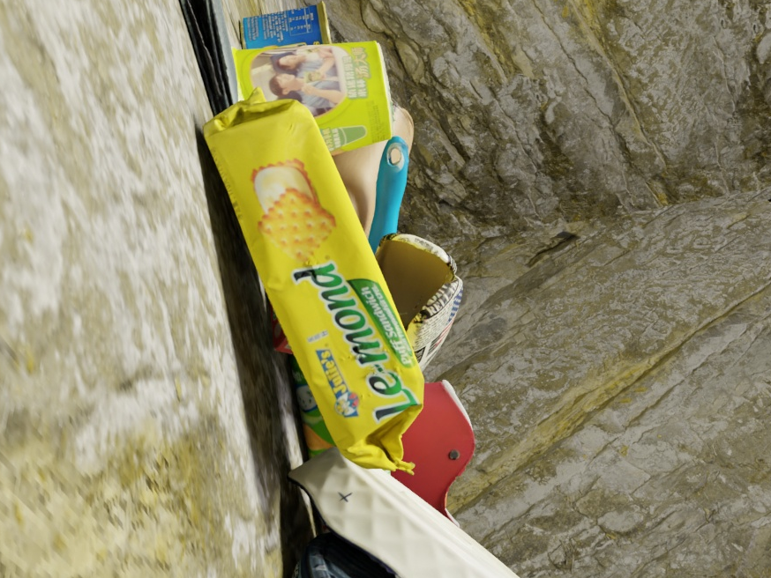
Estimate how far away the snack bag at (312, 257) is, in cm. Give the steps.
Edges: (248, 98), (407, 471)
Actual span ≈ 26.5 cm
Apparent span = √((407 − 248)² + (471 − 98)²) = 405 px
Focal length ≈ 810 px
Depth = focal length × actual span / apparent span = 810 × 26.5 / 405 = 53.0 cm
